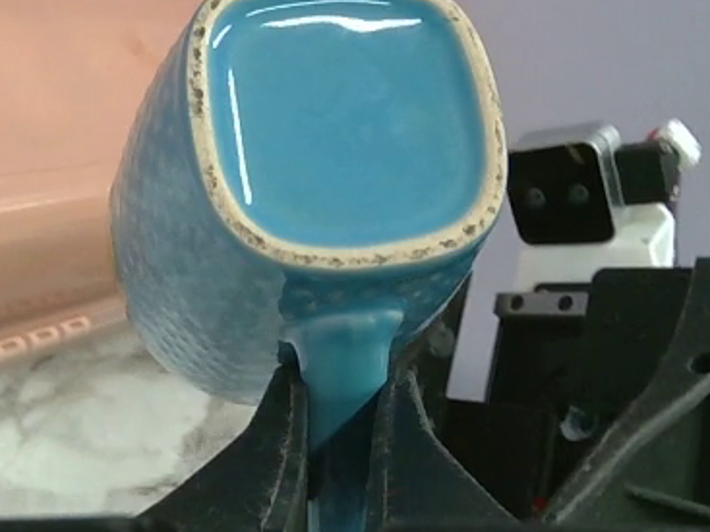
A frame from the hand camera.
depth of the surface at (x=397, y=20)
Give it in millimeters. 123
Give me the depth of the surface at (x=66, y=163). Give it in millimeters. 361
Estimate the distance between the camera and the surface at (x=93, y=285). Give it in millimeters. 424
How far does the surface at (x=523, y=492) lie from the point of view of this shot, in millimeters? 248
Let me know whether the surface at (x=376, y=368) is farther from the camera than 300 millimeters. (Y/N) N.
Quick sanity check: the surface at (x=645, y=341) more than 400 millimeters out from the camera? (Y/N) N.
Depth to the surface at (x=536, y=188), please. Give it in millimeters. 290
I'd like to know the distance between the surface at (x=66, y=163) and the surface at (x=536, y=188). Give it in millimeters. 217
